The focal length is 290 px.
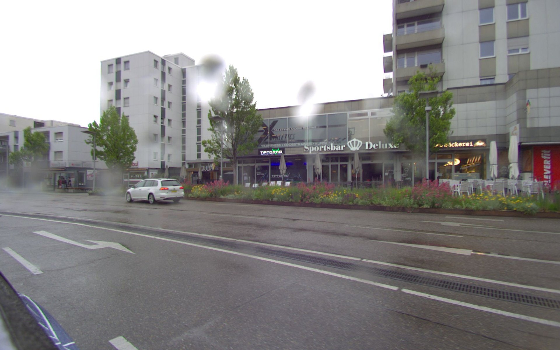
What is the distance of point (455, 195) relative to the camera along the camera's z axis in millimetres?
11023

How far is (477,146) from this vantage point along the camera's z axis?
21363 millimetres

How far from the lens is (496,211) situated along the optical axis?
1003 centimetres

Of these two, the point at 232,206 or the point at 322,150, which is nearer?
the point at 232,206

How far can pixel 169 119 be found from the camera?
155 ft

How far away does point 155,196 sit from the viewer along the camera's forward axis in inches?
644

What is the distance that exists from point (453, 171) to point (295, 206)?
21650 millimetres

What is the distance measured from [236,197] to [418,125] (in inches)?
506

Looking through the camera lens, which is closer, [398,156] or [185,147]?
[398,156]

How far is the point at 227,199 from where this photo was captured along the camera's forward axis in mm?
16879

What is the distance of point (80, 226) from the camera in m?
8.96

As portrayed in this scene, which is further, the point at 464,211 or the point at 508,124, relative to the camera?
the point at 508,124

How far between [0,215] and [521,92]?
29099 millimetres

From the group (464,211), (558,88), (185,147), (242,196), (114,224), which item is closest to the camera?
(114,224)

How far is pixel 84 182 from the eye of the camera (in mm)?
48013

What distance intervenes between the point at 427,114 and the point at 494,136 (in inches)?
250

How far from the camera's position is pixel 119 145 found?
30529mm

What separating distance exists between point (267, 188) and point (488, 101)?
17.9 metres

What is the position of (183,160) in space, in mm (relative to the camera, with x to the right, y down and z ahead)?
(-15614, -2280, 49567)

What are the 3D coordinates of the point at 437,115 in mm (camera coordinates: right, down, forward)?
(11220, -3924, 20164)

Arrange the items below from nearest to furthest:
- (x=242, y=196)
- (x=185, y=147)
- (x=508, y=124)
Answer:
(x=242, y=196)
(x=508, y=124)
(x=185, y=147)

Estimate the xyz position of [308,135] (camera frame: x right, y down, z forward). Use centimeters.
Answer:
(308, -352, 2727)

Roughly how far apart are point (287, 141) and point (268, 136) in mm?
2061
